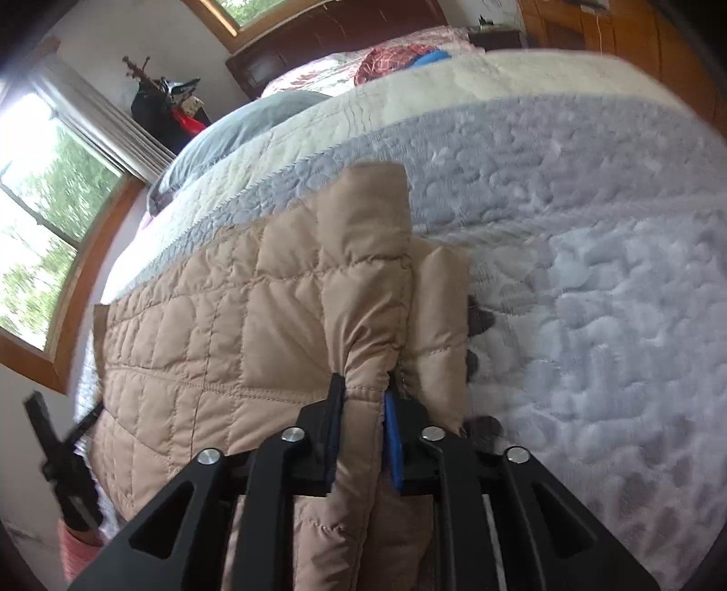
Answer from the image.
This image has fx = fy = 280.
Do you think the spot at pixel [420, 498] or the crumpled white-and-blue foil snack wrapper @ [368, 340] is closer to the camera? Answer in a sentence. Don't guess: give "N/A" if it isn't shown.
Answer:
N/A
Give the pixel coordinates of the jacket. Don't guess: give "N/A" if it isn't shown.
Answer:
[204, 318]
